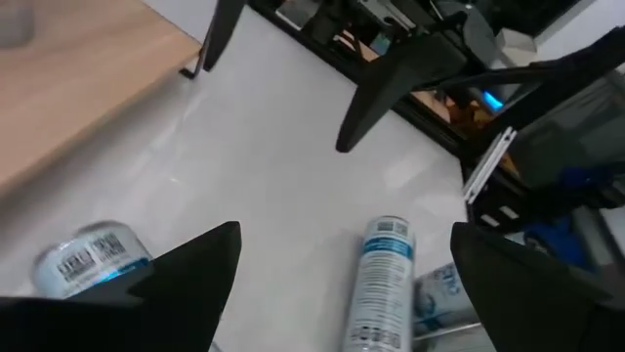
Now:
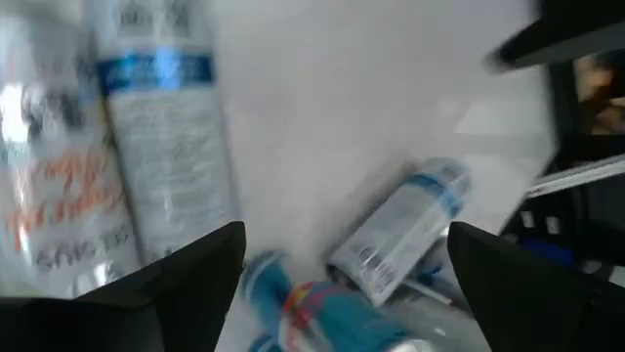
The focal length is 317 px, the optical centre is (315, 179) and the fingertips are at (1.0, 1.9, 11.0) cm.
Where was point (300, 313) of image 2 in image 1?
out of view
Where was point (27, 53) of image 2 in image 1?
out of view
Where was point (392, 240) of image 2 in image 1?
[379, 307]
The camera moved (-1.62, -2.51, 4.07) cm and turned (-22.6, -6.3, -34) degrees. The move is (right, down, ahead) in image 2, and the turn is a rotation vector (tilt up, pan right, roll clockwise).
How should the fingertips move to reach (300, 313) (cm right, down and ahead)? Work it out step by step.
Match in image 1: out of view, so can't triangulate
Estimated depth: about 18.5 cm
Right of the camera = (x - centre x) * depth / focal length = (300 - 315) * 18.5 / 317 = -0.9 cm
Down from the camera = (y - centre y) * depth / focal length = (313 - 179) * 18.5 / 317 = 7.8 cm
Offset = (right, down, depth) - fingertips = (-0.9, 7.8, 18.5) - (1.0, 1.9, 11.0) = (-1.9, 5.9, 7.5) cm
Between the fingers? no
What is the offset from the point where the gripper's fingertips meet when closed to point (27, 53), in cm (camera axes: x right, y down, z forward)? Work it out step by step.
Match in image 1: out of view, so can't triangulate
Estimated depth: about 11.9 cm
Right of the camera = (x - centre x) * depth / focal length = (27 - 315) * 11.9 / 317 = -10.8 cm
Down from the camera = (y - centre y) * depth / focal length = (53 - 179) * 11.9 / 317 = -4.7 cm
Offset = (right, down, depth) - fingertips = (-10.8, -4.7, 11.9) - (1.0, 1.9, 11.0) = (-11.8, -6.6, 0.9) cm
Between the fingers? no
